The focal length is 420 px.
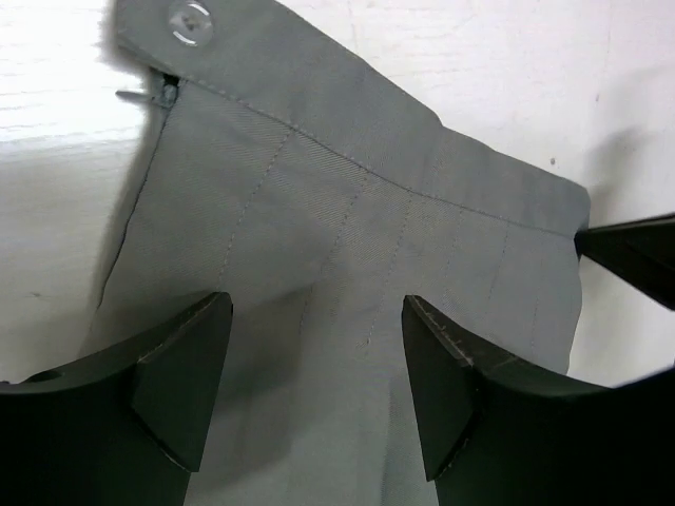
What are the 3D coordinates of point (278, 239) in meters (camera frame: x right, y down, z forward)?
(-0.021, -0.007, 0.166)

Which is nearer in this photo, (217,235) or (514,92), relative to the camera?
(217,235)

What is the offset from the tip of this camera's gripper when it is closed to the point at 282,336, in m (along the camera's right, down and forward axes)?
(-0.016, 0.018, 0.030)

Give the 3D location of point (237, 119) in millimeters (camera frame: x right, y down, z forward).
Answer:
(-33, -49, 148)

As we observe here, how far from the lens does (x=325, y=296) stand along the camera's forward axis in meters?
0.19

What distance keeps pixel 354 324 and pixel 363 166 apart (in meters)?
0.07

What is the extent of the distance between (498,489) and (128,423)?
6.7 centimetres

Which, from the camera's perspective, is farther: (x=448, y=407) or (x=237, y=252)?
(x=237, y=252)

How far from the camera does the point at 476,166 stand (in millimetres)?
242

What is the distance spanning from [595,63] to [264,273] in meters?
0.31

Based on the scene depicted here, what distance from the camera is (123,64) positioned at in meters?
0.13

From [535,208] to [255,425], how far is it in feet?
0.77

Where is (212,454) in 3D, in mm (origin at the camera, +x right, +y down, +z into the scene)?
(-48, 80, 166)

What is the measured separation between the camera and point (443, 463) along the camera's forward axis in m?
0.09

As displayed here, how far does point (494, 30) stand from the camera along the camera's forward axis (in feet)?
0.77

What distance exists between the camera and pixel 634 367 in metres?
0.53

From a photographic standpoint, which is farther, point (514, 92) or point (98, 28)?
point (514, 92)

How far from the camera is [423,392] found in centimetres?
11.5

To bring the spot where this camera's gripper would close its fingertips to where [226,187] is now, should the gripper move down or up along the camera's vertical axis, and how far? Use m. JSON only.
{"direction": "up", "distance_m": 0.042}

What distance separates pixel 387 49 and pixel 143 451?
188mm

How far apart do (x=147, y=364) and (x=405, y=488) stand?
0.21 m

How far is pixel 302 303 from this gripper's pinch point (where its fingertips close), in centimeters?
3.4

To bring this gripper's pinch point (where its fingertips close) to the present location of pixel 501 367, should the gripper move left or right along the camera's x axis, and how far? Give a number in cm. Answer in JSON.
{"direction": "right", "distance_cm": 3.9}

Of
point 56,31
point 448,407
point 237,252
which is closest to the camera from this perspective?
point 448,407

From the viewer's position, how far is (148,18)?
127 millimetres

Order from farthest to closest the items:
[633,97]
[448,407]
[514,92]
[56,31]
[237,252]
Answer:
[633,97] > [514,92] > [237,252] > [56,31] > [448,407]

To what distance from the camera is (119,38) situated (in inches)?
4.98
